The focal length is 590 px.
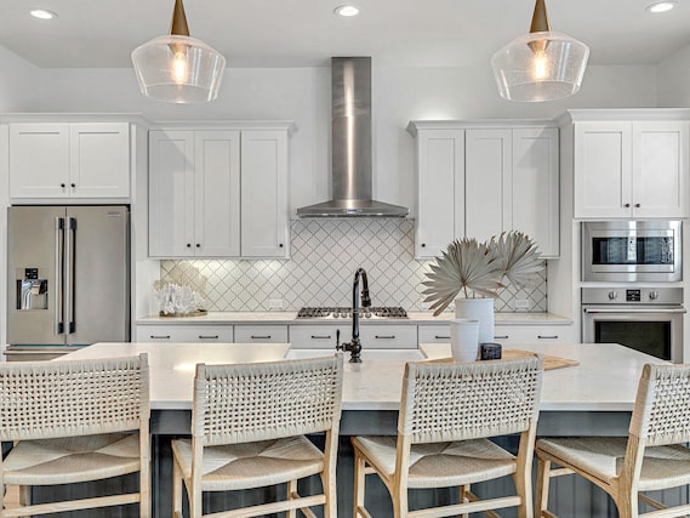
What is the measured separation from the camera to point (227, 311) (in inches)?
188

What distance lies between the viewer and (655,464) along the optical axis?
189cm

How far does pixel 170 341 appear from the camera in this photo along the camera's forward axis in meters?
4.20

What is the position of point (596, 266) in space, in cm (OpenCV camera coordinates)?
(176, 5, 412)

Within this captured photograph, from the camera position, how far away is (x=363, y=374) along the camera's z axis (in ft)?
7.52

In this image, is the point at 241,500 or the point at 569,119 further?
the point at 569,119

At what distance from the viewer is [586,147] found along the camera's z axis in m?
4.13

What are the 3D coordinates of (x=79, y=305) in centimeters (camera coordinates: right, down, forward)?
(-184, 32, 411)

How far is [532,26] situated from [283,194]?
2638 millimetres

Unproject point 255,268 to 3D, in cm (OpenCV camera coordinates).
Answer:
(-73, 8, 478)

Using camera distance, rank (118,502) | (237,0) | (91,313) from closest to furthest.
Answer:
1. (118,502)
2. (237,0)
3. (91,313)

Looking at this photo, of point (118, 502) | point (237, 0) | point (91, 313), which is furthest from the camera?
point (91, 313)

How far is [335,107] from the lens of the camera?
4587mm

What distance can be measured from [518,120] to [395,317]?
171 cm

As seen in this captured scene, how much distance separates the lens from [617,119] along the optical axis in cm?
413

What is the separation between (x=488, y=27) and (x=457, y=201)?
48.2 inches

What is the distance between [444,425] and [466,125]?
309cm

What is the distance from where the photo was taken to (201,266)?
15.7 ft

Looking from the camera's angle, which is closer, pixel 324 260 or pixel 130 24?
pixel 130 24

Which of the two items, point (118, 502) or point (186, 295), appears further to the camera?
point (186, 295)

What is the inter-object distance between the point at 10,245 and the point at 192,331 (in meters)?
1.39

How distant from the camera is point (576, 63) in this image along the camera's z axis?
2.04 meters

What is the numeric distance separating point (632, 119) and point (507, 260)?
8.18ft
